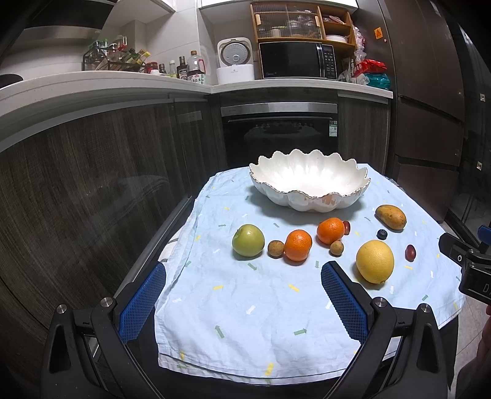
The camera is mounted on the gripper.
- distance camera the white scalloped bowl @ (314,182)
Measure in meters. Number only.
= 0.485
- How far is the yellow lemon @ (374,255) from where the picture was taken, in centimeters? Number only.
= 19.0
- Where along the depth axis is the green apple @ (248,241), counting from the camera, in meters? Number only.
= 0.261
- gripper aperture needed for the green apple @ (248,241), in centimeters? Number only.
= 4.5
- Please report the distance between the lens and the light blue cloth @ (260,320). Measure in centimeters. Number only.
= 18.7
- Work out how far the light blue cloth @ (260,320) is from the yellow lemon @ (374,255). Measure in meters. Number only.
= 0.160
